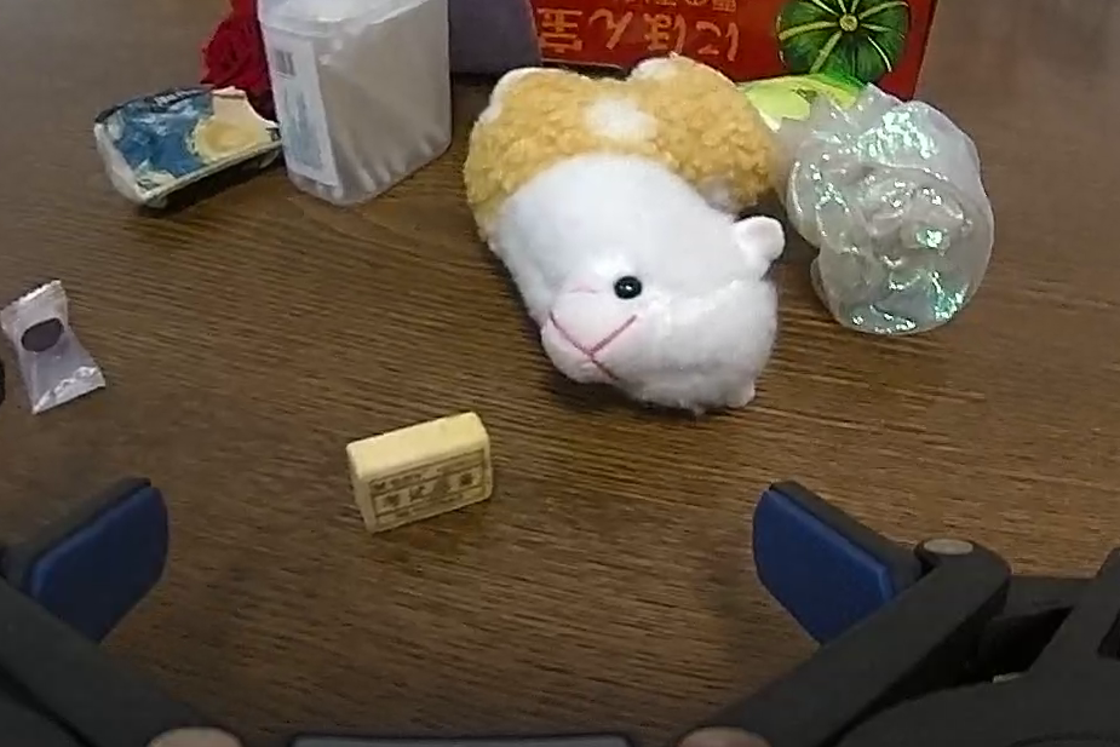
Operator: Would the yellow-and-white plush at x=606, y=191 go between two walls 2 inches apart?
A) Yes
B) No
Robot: B)
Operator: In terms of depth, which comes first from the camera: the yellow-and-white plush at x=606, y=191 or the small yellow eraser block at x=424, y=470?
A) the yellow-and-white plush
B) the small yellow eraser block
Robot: B)
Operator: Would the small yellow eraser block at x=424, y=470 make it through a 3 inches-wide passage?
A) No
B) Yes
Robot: B)
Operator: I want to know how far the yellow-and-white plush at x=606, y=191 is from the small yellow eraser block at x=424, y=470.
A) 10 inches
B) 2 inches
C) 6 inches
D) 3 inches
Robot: D)
